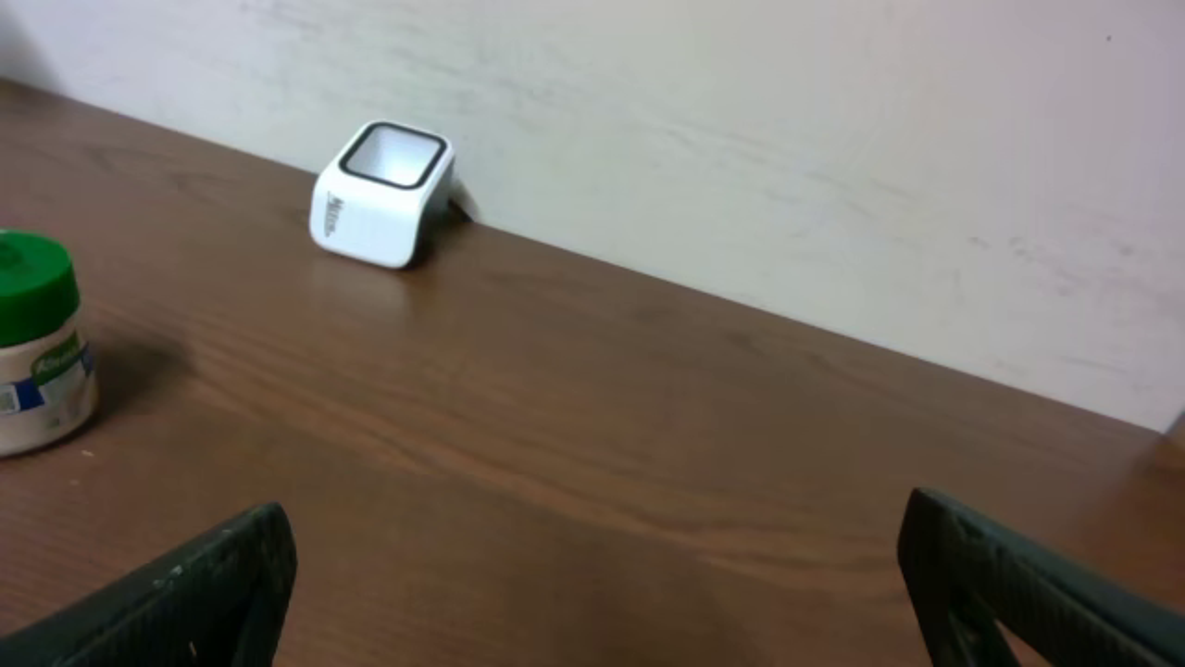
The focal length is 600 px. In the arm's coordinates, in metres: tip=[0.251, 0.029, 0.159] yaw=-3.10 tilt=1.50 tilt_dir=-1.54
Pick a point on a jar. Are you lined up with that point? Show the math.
Jar: pixel (47, 364)
Where the gripper would land if lowered vertically: below the image
Gap right in the image ~ -0.214 m
Gap up in the image ~ 0.149 m
Image right, in the arm's axes = (cos(yaw), sin(yaw)) = (cos(-3.10), sin(-3.10)) = (-0.999, -0.042)
Image up, in the arm's axes = (-sin(yaw), cos(yaw)) = (0.042, -0.999)
Move = gap right * image right + gap up * image up = -0.214 * (-0.999, -0.042) + 0.149 * (0.042, -0.999) = (0.220, -0.140) m
New position = tip + move = (0.251, 0.029) + (0.220, -0.140) = (0.471, -0.111) m
Distance to move = sqrt(0.220**2 + (-0.140)**2) = 0.261 m
Lined up (within 0.02 m)? 0.261 >= 0.02, so no
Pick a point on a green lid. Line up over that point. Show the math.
Green lid: pixel (39, 288)
Where the gripper would land if lowered vertically: below the image
Gap right in the image ~ -0.216 m
Gap up in the image ~ 0.155 m
Image right, in the arm's axes = (cos(yaw), sin(yaw)) = (cos(-3.10), sin(-3.10)) = (-0.999, -0.042)
Image up, in the arm's axes = (-sin(yaw), cos(yaw)) = (0.042, -0.999)
Move = gap right * image right + gap up * image up = -0.216 * (-0.999, -0.042) + 0.155 * (0.042, -0.999) = (0.222, -0.146) m
New position = tip + move = (0.251, 0.029) + (0.222, -0.146) = (0.473, -0.117) m
Distance to move = sqrt(0.222**2 + (-0.146)**2) = 0.266 m
Lined up before the move (within 0.02 m)? 0.266 >= 0.02, so no
